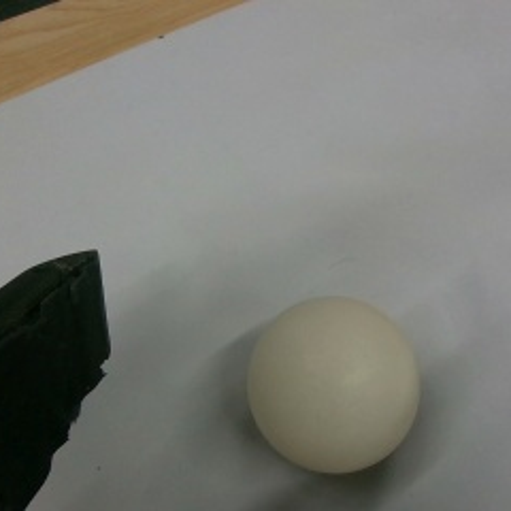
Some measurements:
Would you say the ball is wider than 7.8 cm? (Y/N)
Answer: N
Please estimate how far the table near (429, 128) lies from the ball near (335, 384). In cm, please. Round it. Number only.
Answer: 12
